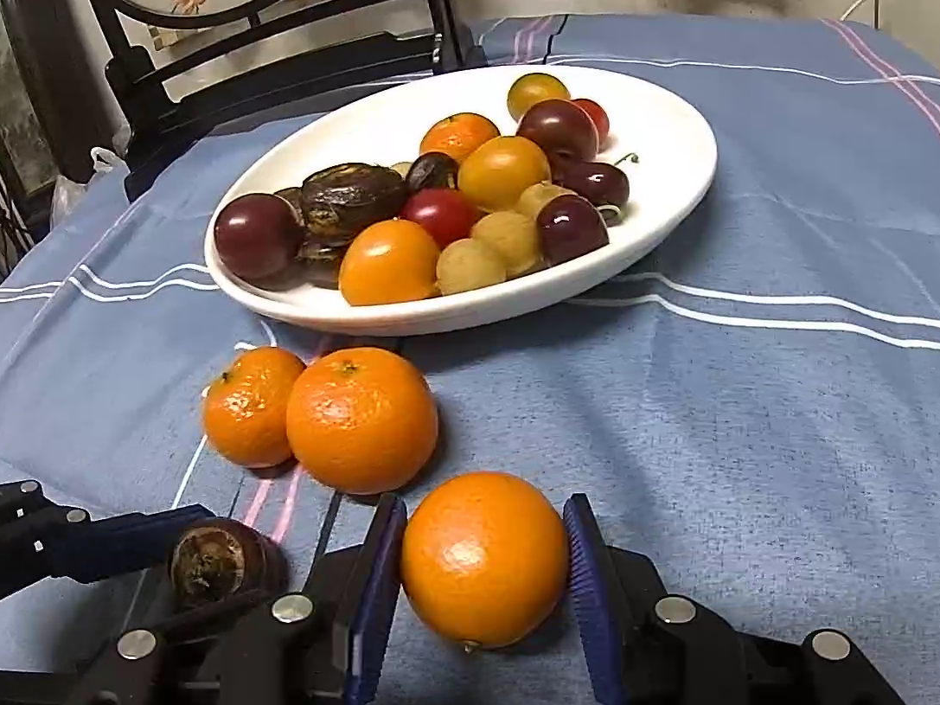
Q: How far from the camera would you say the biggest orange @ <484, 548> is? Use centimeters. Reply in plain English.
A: The biggest orange @ <484, 548> lies at roughly 9.8 centimeters from the camera.
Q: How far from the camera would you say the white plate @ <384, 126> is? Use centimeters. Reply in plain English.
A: The white plate @ <384, 126> lies at roughly 32.4 centimeters from the camera.
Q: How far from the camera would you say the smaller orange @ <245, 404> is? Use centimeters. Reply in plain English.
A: The smaller orange @ <245, 404> lies at roughly 15.9 centimeters from the camera.
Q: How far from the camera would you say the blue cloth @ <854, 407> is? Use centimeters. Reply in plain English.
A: The blue cloth @ <854, 407> lies at roughly 14.4 centimeters from the camera.
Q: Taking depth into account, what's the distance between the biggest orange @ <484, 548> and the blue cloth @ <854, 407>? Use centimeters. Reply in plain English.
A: Going straight from the biggest orange @ <484, 548> to the blue cloth @ <854, 407> covers 13.1 centimeters.
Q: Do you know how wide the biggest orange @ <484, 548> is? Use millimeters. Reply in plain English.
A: The real width of the biggest orange @ <484, 548> is roughly 34 millimeters.
